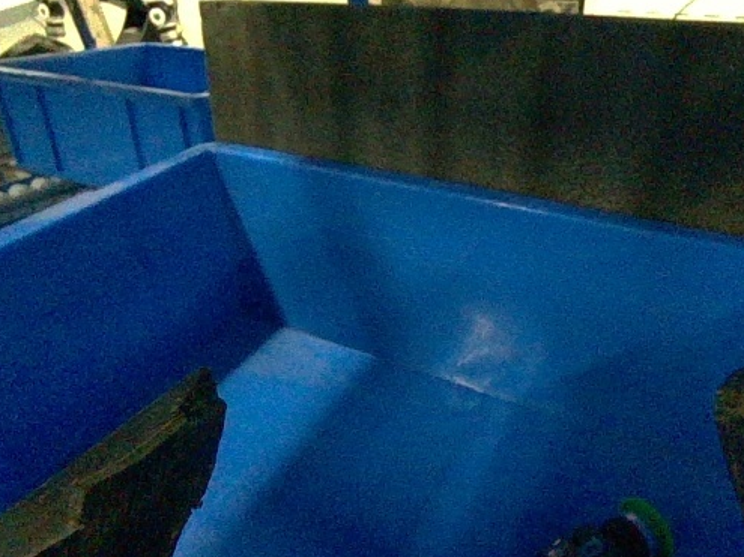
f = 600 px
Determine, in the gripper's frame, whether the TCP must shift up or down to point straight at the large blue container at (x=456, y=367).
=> It's down in the gripper's frame.
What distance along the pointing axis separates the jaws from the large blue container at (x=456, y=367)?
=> The large blue container at (x=456, y=367): 28.7 cm.
